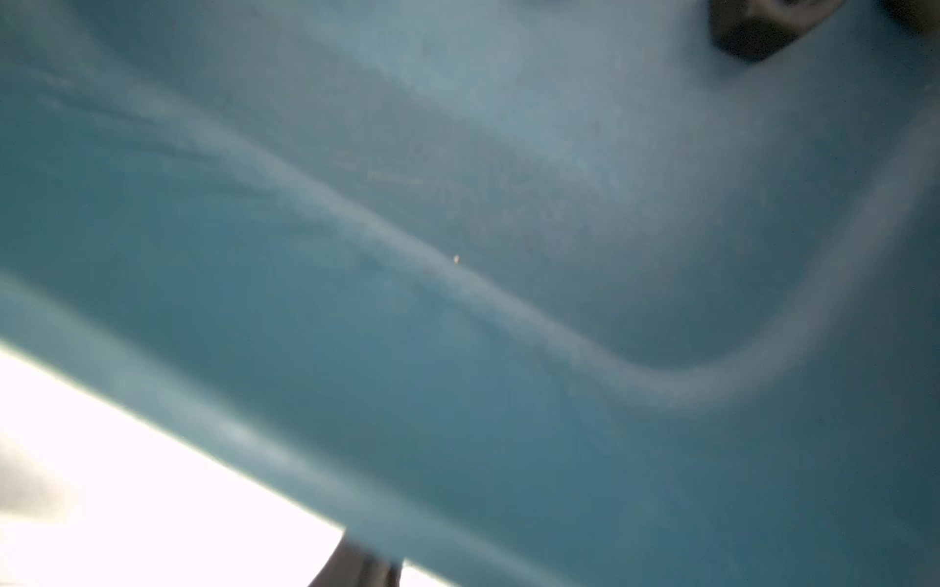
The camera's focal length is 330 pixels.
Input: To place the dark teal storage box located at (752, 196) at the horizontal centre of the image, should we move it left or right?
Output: Left
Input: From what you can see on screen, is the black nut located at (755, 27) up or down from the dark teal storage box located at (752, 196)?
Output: Up
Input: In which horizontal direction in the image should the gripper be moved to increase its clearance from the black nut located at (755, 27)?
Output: Left
